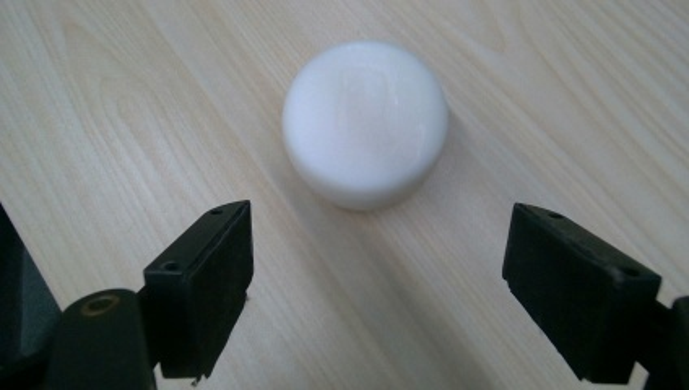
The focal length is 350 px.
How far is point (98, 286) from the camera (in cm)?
15.8
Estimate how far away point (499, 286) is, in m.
0.16
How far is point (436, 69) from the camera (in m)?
0.17
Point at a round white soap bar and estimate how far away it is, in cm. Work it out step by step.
Location: (364, 112)
Endpoints: (306, 181), (423, 63)
Size in pixels = √((423 - 306)² + (181 - 63)²) = 166 px
True size ≈ 6.3 cm
Distance from the camera = focal length · true size / size in pixels = 350 · 6.3 / 166 = 13.3 cm
